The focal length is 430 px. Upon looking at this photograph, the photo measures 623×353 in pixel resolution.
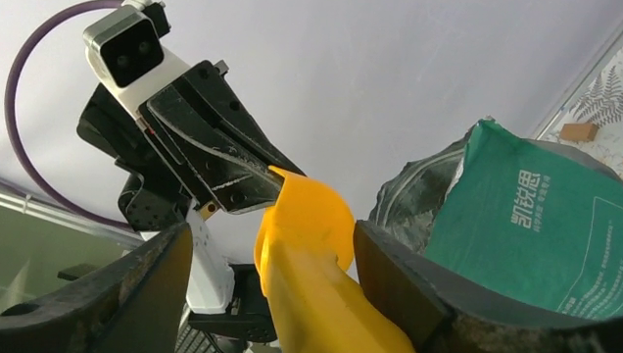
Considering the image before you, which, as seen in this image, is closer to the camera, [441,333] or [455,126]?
[441,333]

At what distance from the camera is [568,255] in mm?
275

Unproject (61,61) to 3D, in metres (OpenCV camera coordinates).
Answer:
(-0.429, -0.197, 0.684)

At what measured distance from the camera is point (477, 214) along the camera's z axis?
273mm

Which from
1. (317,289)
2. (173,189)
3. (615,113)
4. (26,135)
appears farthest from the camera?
(26,135)

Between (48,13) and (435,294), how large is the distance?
78.9 centimetres

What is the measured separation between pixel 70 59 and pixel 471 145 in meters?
0.677

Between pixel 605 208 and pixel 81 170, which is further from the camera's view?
pixel 81 170

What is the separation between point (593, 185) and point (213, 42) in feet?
1.941

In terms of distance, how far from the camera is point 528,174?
287mm

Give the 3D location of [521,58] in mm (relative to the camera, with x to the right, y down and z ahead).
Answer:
(362, -205, 762)

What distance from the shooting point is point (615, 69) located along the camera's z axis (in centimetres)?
66.7

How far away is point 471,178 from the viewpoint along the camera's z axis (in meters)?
0.276

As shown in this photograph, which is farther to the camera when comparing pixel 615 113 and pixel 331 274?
pixel 615 113

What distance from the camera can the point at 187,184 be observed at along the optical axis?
30.8 centimetres

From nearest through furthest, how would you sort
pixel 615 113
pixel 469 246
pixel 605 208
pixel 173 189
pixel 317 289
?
pixel 317 289
pixel 469 246
pixel 605 208
pixel 173 189
pixel 615 113

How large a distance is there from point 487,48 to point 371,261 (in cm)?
73.3

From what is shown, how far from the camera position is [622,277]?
278 mm

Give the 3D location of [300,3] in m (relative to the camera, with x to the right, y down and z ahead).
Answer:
(-0.020, -0.282, 0.687)

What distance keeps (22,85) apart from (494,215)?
77.7cm

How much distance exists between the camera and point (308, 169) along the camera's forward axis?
0.846 meters

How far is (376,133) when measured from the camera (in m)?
0.817

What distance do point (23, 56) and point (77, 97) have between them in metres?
0.106
